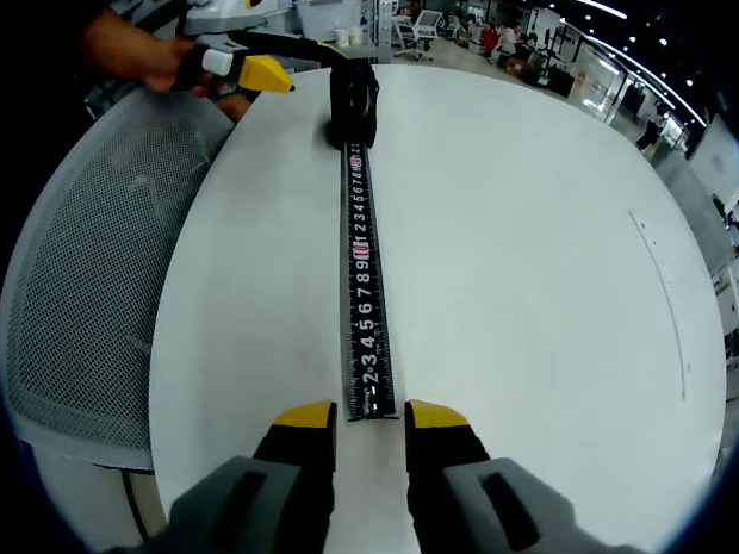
Which is closer to the camera if you compare point (345, 464) and point (392, 236)?
Answer: That's point (345, 464).
From where this photo was taken, how far away is point (560, 447)? (in centimeters)
Answer: I'd say 10.7 cm.
So how far away from us is point (392, 498) in this picture? (in centimeters)
Answer: Its depth is about 10.3 cm.
How far away from the viewer does point (371, 286) sit? (in centimeters)
Answer: It's 15.2 cm away.
Is point (316, 165) nearer to the point the photo was taken from than point (271, 397)?
Answer: nope
Give an estimate of the distance between point (371, 286) and point (392, 498). (in centimeters)
Answer: Looks like 13.2 cm.
Tell me how far it is between point (316, 165) and point (345, 464). (in centimeters)
Answer: Estimated: 24.6 cm.
